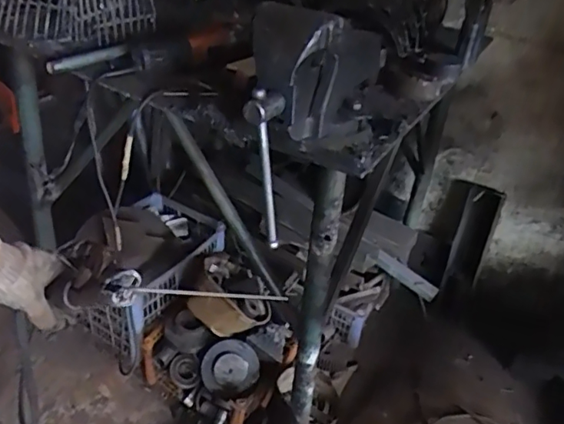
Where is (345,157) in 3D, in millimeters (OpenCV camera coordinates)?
(93, -80, 797)

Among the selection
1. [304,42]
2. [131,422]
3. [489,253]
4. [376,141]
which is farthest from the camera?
[489,253]

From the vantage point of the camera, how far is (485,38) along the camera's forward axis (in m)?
1.453

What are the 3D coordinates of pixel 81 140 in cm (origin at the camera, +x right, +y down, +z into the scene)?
(-48.1, -17.2, 130.5)

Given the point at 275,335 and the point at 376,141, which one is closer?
the point at 376,141

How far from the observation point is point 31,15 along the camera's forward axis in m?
1.039

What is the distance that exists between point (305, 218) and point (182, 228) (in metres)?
0.396

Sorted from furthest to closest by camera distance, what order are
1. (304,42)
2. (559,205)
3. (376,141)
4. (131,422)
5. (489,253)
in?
(489,253)
(559,205)
(131,422)
(376,141)
(304,42)

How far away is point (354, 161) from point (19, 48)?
0.726 meters

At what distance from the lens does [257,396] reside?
1.355 m

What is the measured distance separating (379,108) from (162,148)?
1244 mm

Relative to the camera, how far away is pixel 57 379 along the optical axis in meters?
1.506

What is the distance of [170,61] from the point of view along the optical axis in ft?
3.277

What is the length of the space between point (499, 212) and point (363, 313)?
53.7cm

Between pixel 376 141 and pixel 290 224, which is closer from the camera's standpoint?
pixel 376 141

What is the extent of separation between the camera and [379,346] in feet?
5.676

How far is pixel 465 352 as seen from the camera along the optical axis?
1722 mm

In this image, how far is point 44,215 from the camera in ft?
4.400

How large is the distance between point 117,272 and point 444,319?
1420 millimetres

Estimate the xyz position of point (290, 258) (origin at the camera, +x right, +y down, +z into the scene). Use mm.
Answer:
(26, 138, 1615)

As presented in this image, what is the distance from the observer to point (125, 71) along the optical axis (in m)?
1.009

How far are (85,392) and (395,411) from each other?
0.846 metres

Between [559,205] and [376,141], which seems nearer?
[376,141]
